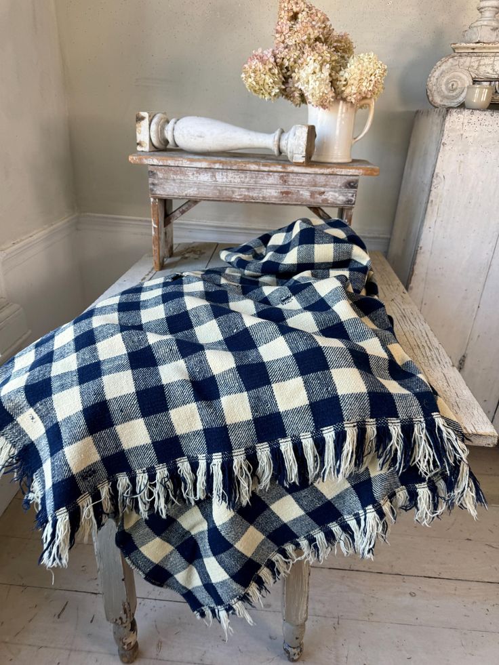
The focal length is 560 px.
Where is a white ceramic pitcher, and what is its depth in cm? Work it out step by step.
Position in the image: (337, 129)
Endpoints: (316, 160), (365, 99)
Span in the image = √((365 - 316)² + (160 - 99)²) = 78 px
Physical span ≈ 22.1 cm
Distance from the camera = focal length × physical span / span in the image = 560 × 22.1 / 78 = 158.7 cm
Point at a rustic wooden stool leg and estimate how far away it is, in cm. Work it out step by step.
Position in the image: (116, 591)
Endpoints: (107, 520), (130, 661)
Span in the image = √((130 - 107)² + (661 - 520)²) = 143 px
Physical span ≈ 33.3 cm
Distance from the camera = focal length × physical span / span in the image = 560 × 33.3 / 143 = 130.4 cm
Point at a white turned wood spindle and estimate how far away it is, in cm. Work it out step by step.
Position in the image: (220, 137)
Endpoints: (137, 130), (314, 145)
Span in the image = √((314 - 137)² + (145 - 130)²) = 178 px
Physical span ≈ 49.6 cm
Distance from the camera = focal length × physical span / span in the image = 560 × 49.6 / 178 = 156.0 cm
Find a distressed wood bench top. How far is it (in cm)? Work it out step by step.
Position in the image: (250, 163)
Endpoints: (130, 156), (378, 171)
Span in the image = √((378 - 130)² + (171 - 156)²) = 248 px
Physical span ≈ 68.7 cm
Distance from the camera = focal length × physical span / span in the image = 560 × 68.7 / 248 = 155.1 cm
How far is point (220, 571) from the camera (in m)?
1.14
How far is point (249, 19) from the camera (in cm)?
186.7
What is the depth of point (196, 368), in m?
1.07
